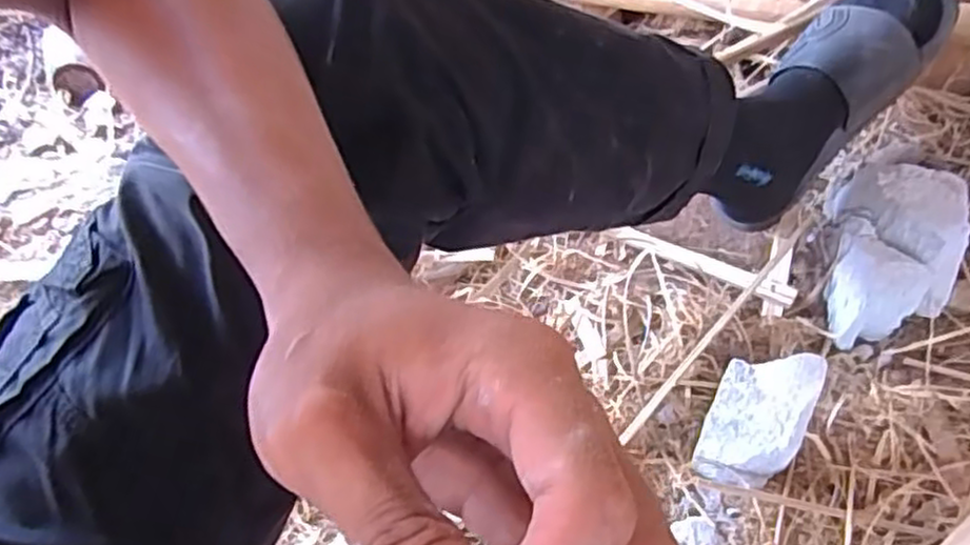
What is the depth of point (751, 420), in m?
0.57
